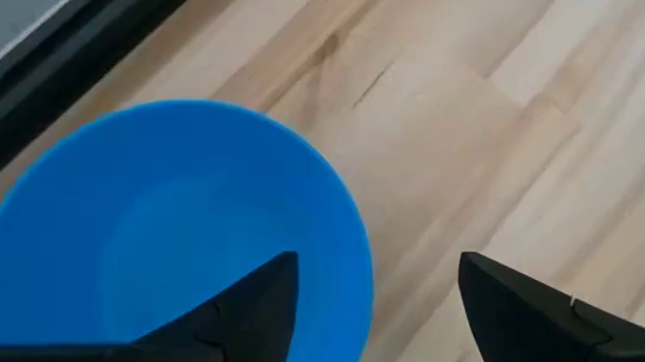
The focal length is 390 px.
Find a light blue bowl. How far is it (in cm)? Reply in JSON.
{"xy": [183, 189], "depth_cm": 16.8}
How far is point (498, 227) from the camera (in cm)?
17.5
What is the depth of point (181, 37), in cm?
17.9
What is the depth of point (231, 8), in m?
0.183
